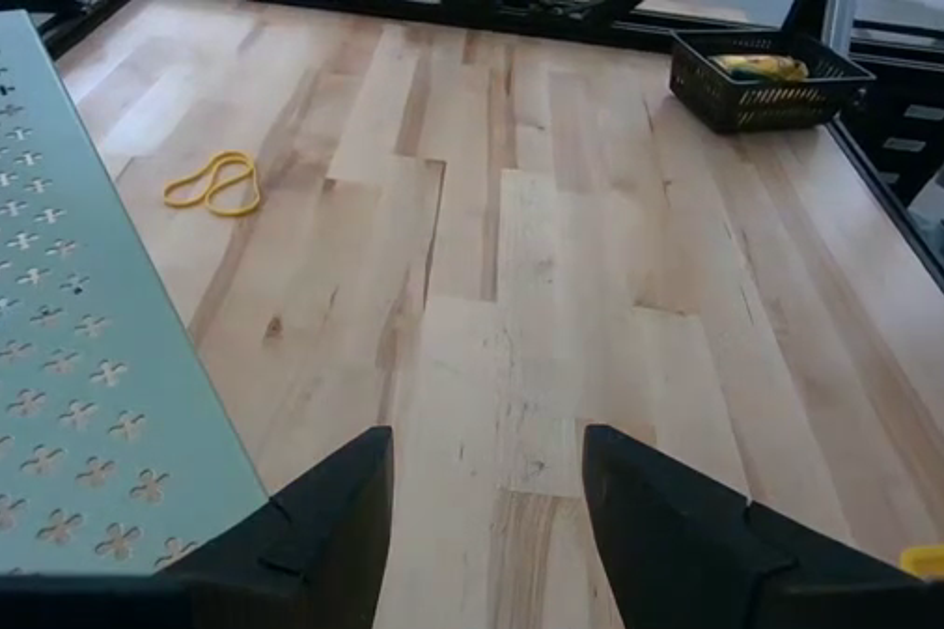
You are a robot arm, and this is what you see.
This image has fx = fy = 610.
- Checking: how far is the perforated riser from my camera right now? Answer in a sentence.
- The depth is 0.114 meters.
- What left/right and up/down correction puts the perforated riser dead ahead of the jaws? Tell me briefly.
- 0.085 meters to the left and 0.004 meters down.
